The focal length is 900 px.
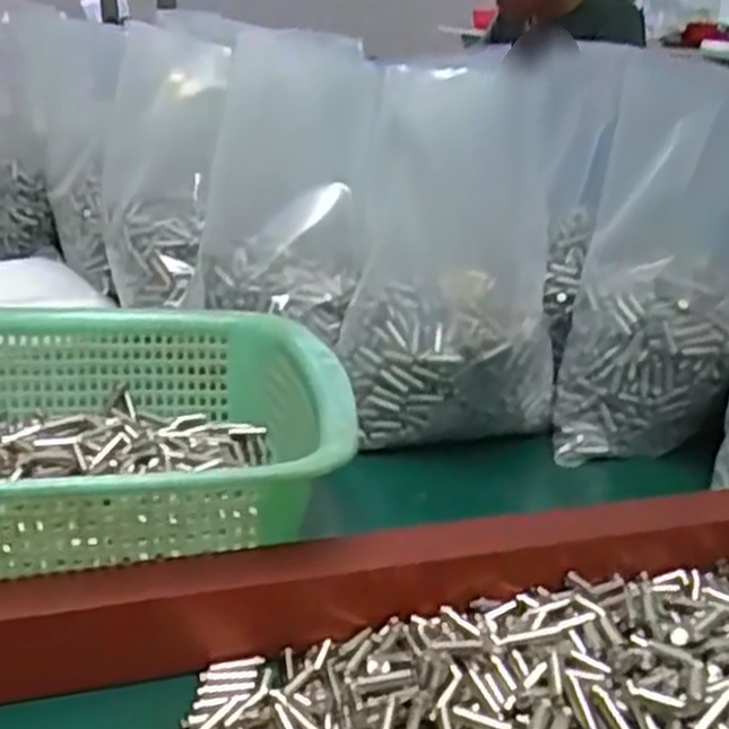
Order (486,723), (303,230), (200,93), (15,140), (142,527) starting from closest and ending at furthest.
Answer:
(486,723) < (142,527) < (303,230) < (200,93) < (15,140)

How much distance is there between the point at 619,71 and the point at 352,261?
203 millimetres

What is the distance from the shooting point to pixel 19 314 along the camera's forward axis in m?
0.511

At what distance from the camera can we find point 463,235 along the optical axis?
1.982ft

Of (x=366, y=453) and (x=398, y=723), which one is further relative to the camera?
(x=366, y=453)

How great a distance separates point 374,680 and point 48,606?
0.400ft

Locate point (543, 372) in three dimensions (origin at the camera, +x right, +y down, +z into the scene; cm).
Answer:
(10.7, 0.5, 53.7)

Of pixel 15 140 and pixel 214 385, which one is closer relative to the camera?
pixel 214 385

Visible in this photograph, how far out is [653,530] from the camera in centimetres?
39.7

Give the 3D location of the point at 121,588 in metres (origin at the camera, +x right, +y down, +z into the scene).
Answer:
(-0.092, 0.085, 0.342)

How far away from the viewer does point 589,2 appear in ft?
4.988

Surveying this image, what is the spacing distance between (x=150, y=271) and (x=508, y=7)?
3.277 feet

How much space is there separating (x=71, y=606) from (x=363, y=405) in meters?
0.232

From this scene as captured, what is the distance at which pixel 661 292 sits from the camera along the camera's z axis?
512 mm

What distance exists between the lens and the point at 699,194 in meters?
0.482

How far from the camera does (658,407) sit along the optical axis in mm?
517

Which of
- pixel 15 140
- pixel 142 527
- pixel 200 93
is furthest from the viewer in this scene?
pixel 15 140

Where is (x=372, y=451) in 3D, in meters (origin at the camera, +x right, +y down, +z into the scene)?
(0.005, 0.052, 0.533)

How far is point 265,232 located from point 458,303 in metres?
0.138

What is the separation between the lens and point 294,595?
0.351m

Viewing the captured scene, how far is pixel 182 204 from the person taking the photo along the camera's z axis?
701mm

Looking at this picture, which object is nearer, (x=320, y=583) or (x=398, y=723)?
(x=398, y=723)

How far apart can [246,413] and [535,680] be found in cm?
28.3
